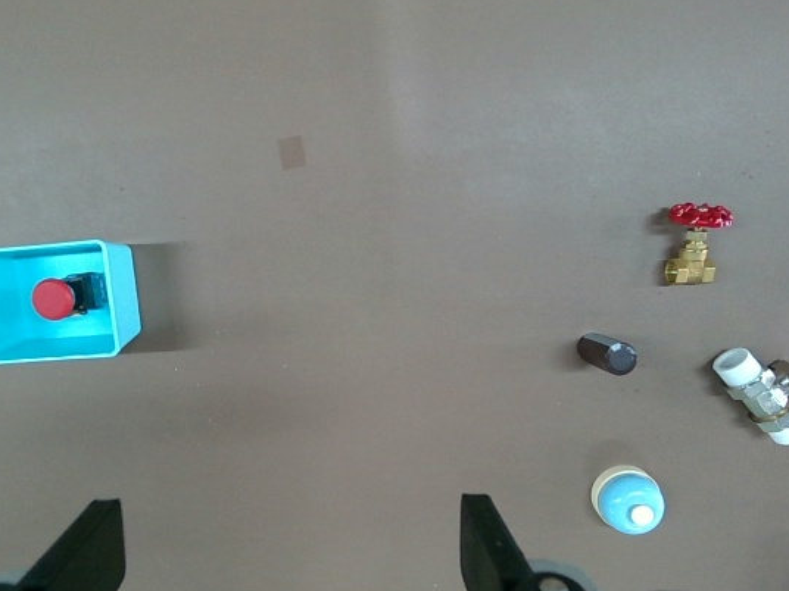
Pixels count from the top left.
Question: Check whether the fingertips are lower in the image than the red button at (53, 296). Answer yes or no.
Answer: yes

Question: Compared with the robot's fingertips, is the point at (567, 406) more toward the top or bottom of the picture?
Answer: top

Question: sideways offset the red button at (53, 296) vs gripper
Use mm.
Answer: left by 240

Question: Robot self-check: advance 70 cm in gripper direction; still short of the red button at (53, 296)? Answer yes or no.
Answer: no

